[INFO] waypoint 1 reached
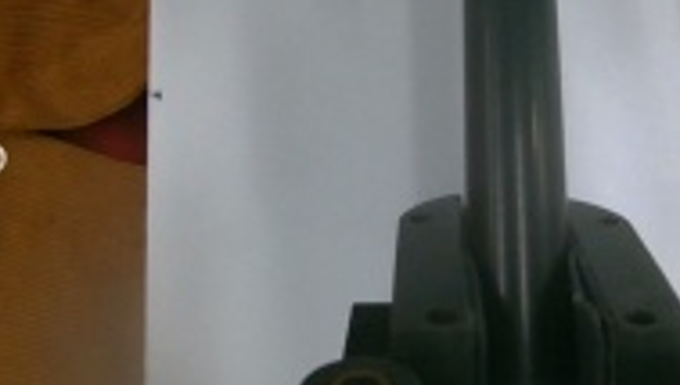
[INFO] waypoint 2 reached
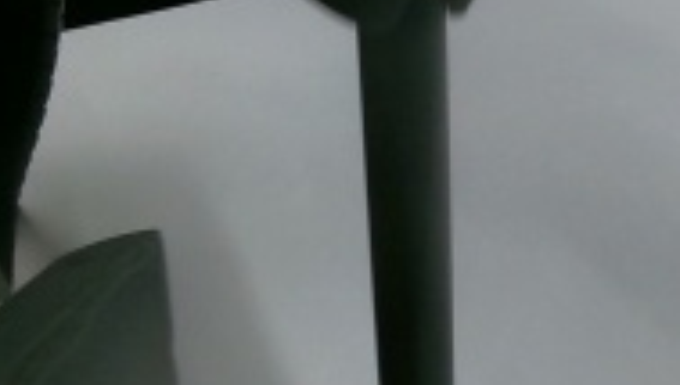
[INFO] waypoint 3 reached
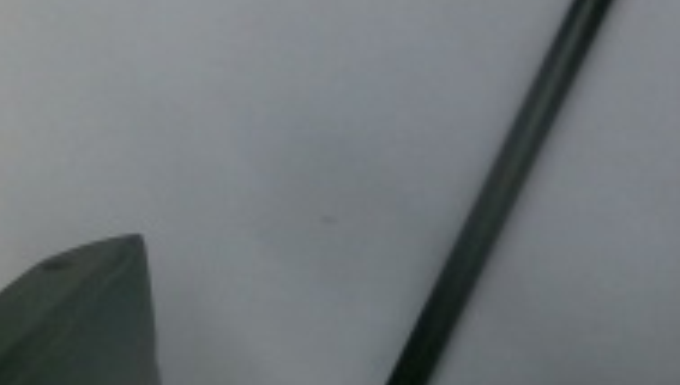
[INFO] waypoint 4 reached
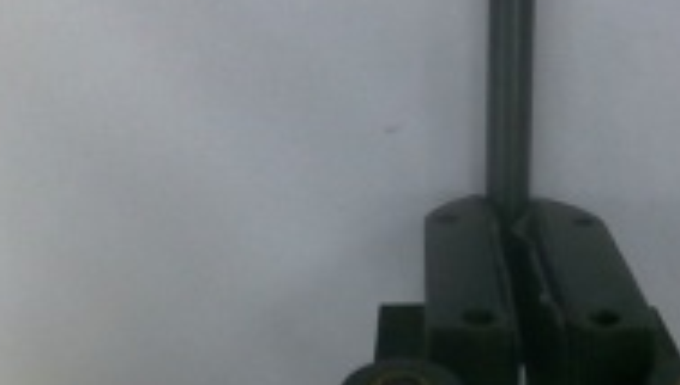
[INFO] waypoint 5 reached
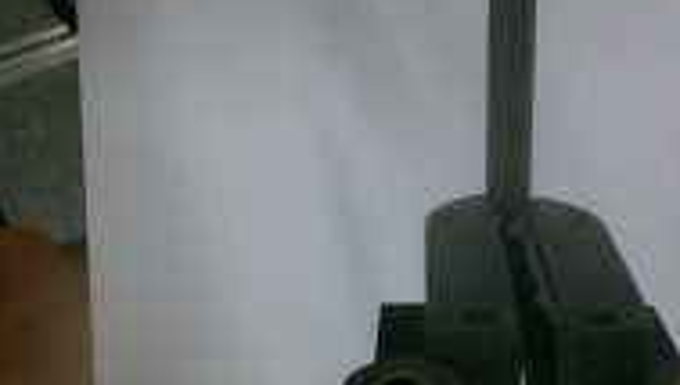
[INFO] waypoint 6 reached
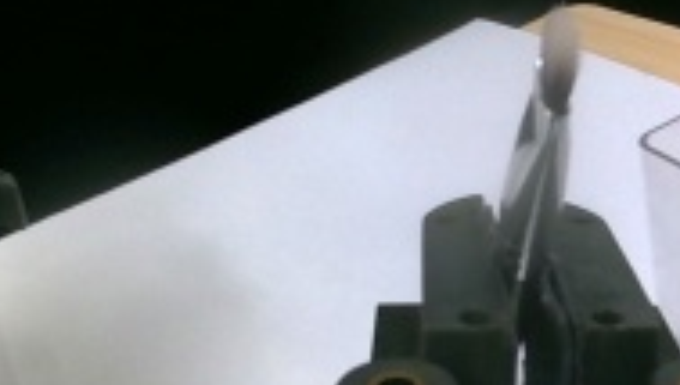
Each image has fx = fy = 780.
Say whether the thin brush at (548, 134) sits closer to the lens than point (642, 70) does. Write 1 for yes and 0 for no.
1
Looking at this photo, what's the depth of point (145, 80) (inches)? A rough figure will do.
~37 inches
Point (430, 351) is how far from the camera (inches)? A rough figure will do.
~3 inches
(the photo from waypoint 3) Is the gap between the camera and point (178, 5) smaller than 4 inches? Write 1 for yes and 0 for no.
0
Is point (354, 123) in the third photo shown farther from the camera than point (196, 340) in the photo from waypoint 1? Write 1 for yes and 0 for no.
0
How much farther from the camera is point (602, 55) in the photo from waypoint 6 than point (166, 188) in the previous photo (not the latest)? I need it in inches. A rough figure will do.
13 inches
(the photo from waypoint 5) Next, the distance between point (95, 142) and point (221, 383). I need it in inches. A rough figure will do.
~4 inches
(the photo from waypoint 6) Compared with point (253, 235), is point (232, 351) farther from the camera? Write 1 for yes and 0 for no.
0
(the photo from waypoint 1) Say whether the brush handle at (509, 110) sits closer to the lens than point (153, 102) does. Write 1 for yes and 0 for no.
1
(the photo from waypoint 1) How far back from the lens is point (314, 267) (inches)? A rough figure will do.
~7 inches
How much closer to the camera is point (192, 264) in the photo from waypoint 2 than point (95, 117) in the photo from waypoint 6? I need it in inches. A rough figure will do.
25 inches
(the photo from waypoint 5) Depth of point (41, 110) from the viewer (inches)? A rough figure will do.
~51 inches
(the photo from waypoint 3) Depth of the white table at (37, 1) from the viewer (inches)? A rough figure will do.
~6 inches
